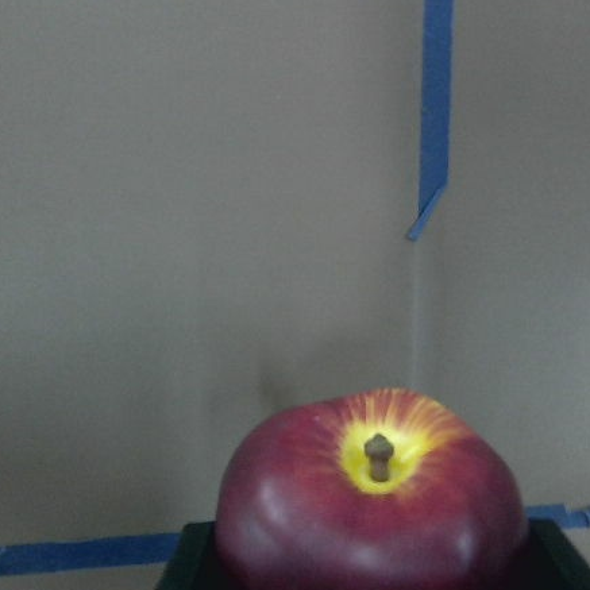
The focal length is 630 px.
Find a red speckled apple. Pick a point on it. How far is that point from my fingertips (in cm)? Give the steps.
Where the fingertips would meet: pixel (366, 545), depth: about 16.0 cm
Red speckled apple: pixel (370, 517), depth: about 13.2 cm
Forward = object depth - fingertip depth = 13.2 - 16.0 = -2.8 cm
Right of the fingertips: about -0.1 cm
Down from the fingertips: about -1.6 cm
Distance = sqrt(forward^2 + right^2 + down^2) = sqrt((-2.8)^2 + (-0.1)^2 + (-1.6)^2) = 3.2 cm
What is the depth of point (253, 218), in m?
0.189
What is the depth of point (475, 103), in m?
0.197
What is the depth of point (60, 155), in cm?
17.8
